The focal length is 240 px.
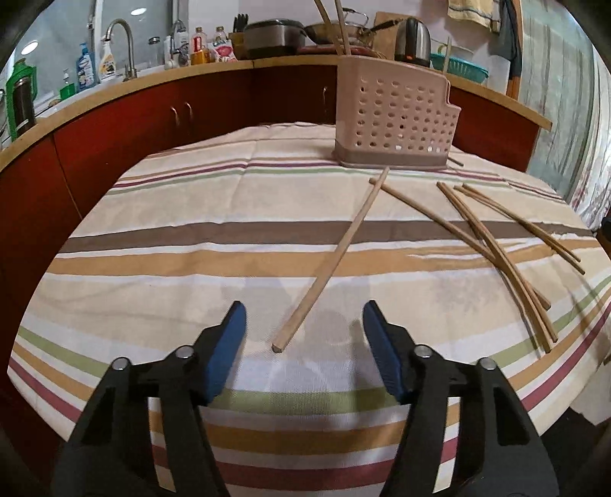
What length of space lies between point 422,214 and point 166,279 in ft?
0.774

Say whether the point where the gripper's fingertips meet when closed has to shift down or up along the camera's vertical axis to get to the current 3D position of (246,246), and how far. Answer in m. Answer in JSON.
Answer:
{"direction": "up", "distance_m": 0.036}

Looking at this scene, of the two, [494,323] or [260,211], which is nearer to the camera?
[494,323]

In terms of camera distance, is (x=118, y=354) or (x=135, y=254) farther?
(x=135, y=254)

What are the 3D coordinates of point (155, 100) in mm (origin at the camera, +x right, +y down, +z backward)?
(-417, -410, -462)

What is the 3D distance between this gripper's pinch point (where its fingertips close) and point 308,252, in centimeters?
5.4

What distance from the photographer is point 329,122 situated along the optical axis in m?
0.776

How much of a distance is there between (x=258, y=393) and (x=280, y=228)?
131 mm

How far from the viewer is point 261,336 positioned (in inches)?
4.93

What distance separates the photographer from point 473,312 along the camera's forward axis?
5.16 inches

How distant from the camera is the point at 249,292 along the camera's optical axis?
0.147 meters

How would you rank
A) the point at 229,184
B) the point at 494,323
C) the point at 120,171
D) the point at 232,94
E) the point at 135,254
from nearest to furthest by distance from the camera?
1. the point at 494,323
2. the point at 135,254
3. the point at 229,184
4. the point at 120,171
5. the point at 232,94

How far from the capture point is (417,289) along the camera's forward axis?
0.149 meters

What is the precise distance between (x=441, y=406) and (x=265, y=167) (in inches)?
11.52

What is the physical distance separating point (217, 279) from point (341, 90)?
0.842 feet

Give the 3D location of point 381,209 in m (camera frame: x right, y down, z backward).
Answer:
(0.074, -0.037, -0.218)

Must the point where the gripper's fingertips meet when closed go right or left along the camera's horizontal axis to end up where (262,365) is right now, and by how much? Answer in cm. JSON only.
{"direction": "left", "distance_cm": 2.3}

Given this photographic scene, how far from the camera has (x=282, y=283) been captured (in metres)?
0.153

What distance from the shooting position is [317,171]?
276 millimetres

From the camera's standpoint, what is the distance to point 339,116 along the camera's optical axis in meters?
0.272

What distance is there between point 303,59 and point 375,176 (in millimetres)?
697

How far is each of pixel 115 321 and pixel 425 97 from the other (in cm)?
38.9

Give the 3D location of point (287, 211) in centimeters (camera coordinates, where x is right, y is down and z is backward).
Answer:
(-1.6, -3.3, -21.2)

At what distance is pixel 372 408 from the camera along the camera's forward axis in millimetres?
94

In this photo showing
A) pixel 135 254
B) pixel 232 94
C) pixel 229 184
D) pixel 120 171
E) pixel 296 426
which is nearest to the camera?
pixel 296 426

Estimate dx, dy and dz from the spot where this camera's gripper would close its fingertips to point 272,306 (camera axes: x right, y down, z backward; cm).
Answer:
(-2.0, 0.1, -1.0)

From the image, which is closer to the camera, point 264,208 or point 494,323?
point 494,323
